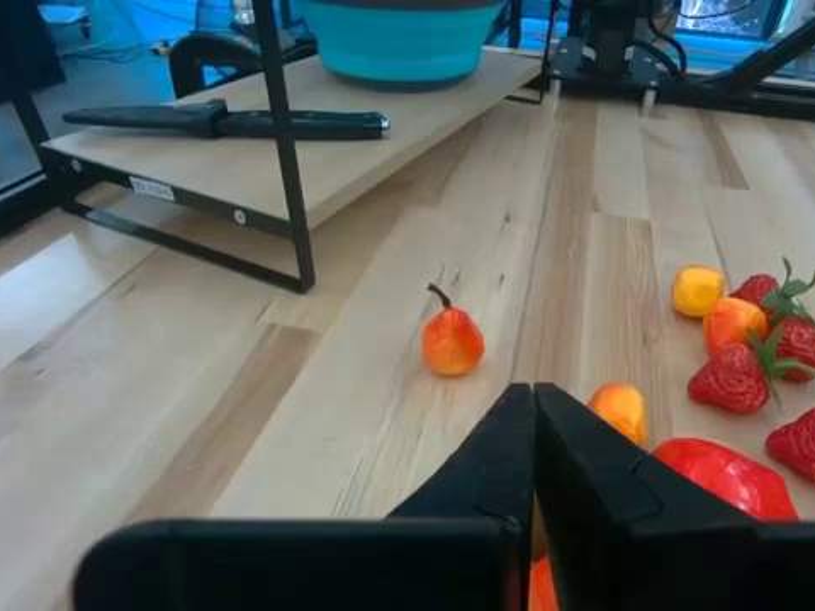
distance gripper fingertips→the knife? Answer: 34.5cm.
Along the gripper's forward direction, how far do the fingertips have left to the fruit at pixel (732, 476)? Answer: 7.5cm.
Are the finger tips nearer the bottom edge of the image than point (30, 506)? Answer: No.
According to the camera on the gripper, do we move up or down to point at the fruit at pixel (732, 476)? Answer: Down.
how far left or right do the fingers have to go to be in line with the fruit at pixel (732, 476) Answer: Right 8.0cm.
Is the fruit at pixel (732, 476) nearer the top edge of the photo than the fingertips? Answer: No.
